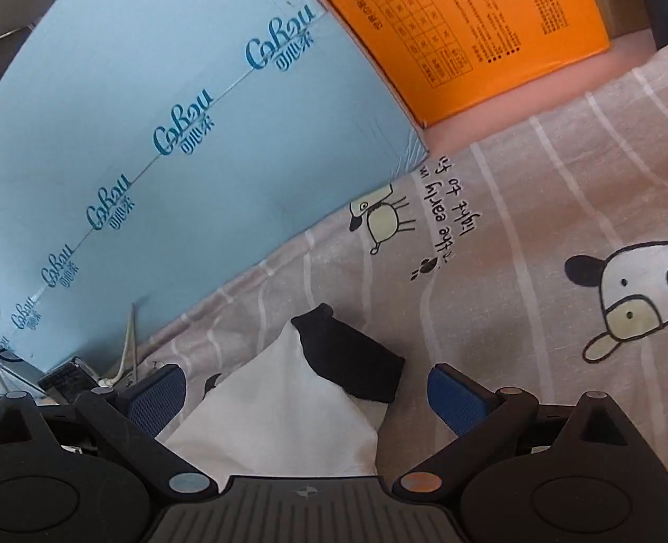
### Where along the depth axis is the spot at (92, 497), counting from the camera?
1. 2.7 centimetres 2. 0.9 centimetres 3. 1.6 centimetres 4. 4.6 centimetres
4

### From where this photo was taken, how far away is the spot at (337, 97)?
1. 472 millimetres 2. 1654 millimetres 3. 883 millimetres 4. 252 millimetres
4

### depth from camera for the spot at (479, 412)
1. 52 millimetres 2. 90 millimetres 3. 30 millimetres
2

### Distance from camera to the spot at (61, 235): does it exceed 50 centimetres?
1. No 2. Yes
1

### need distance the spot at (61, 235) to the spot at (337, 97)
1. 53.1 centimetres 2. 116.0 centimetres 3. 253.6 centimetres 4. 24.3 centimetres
4

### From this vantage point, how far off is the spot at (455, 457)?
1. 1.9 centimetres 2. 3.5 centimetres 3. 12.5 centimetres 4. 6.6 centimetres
4

